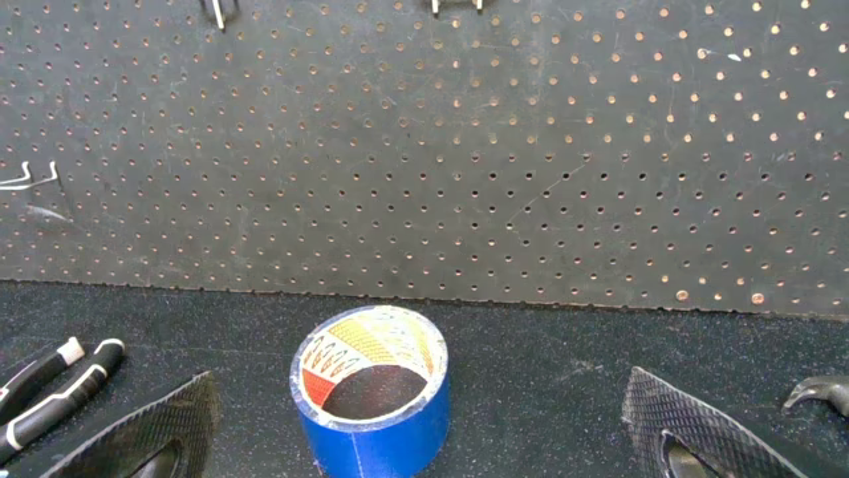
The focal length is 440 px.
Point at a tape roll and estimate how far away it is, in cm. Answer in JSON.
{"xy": [369, 364], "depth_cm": 29.1}
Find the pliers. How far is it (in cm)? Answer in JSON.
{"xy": [24, 425], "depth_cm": 26.6}
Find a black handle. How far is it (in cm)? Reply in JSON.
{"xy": [51, 410], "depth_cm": 27.5}
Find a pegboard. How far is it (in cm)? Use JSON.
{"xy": [535, 150], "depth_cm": 30.1}
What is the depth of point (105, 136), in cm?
35.3
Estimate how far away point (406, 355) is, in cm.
28.3
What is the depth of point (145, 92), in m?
0.334
